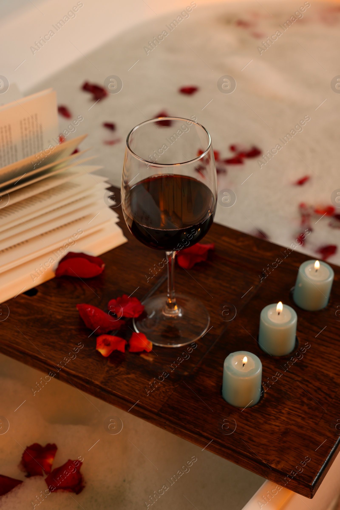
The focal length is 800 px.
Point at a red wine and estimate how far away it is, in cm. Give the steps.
Position in the image: (169, 211)
Edge pixels: (124, 212), (214, 209)
Apparent size = √((214 - 124)² + (212 - 209)²) = 90 px
Physical size ≈ 8.1 cm
Depth = focal length · physical size / apparent size = 800 · 8.1 / 90 = 72.0 cm
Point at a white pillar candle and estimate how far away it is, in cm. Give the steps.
Position in the image: (278, 329)
Edge pixels: (275, 355), (280, 301)
Apparent size = √((280 - 275)² + (355 - 301)²) = 54 px
Physical size ≈ 5.2 cm
Depth = focal length · physical size / apparent size = 800 · 5.2 / 54 = 77.0 cm
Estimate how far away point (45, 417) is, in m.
0.854
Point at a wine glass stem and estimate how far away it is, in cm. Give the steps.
Position in the image: (171, 286)
Edge pixels: (170, 251), (172, 315)
Apparent size = √((172 - 170)² + (315 - 251)²) = 64 px
Physical size ≈ 6.5 cm
Depth = focal length · physical size / apparent size = 800 · 6.5 / 64 = 81.2 cm
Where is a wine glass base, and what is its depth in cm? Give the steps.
Position in the image: (174, 324)
Edge pixels: (134, 323), (209, 319)
Apparent size = √((209 - 134)² + (323 - 319)²) = 75 px
Physical size ≈ 7.6 cm
Depth = focal length · physical size / apparent size = 800 · 7.6 / 75 = 81.1 cm
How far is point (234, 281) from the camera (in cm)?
84.7
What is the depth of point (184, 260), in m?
0.862
